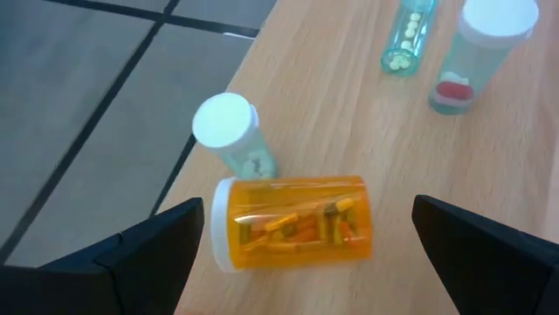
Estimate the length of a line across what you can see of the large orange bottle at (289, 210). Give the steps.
Physical size ≈ 4.1 cm
Edge pixels: (287, 178), (294, 266)
Size in the image = √((294 − 287)² + (266 − 178)²) = 88 px
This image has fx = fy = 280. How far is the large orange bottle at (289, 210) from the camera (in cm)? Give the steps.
Distance from the camera = focal length × physical size ÷ size in the image = 280 × 4.1 ÷ 88 = 13.0 cm
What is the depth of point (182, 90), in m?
1.49
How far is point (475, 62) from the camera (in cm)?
12.9
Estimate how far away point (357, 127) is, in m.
0.17
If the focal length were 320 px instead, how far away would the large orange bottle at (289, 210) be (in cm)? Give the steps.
Distance from the camera = focal length × physical size ÷ size in the image = 320 × 4.1 ÷ 88 = 14.9 cm
